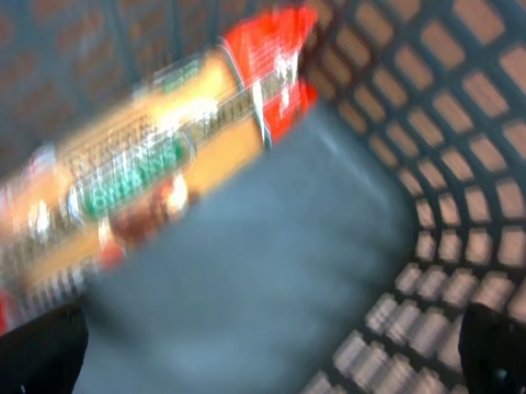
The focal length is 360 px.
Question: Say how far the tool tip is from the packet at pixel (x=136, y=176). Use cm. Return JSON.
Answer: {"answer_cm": 14.7}

